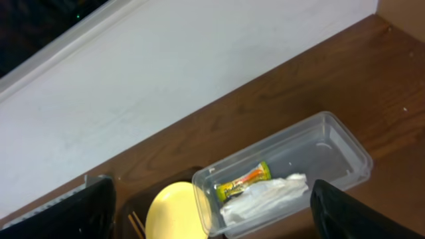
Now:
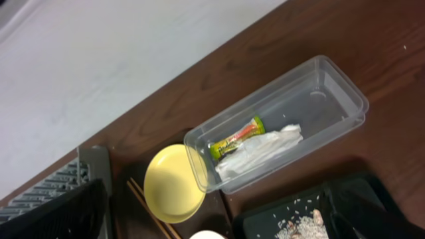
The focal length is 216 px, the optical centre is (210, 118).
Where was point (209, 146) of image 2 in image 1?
[215, 187]
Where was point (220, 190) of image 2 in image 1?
[224, 234]
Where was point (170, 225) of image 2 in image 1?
out of view
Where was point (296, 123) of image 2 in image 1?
[302, 172]
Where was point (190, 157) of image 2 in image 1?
[196, 196]
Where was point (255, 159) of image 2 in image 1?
[261, 204]
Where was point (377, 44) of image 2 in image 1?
[379, 104]
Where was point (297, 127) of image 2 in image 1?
[303, 176]
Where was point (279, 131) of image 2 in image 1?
[285, 178]
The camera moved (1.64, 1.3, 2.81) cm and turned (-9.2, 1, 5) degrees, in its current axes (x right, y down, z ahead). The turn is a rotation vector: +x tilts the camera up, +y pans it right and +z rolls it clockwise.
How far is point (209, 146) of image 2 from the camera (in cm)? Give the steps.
Same point in image 1: (215, 187)
Lens distortion: small
Corrected for the turn = (215, 187) rotated by (9.2, -1, -5) degrees = (215, 150)
Parallax in x = 215 - 209 = 6 px, too small to triangulate
Estimated depth ~ 51.0 cm
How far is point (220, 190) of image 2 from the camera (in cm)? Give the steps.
Same point in image 1: (224, 234)
Lens distortion: small
Corrected for the turn = (224, 234) rotated by (9.2, -1, -5) degrees = (227, 191)
Parallax in x = 227 - 220 = 7 px, too small to triangulate
Estimated depth ~ 49.2 cm
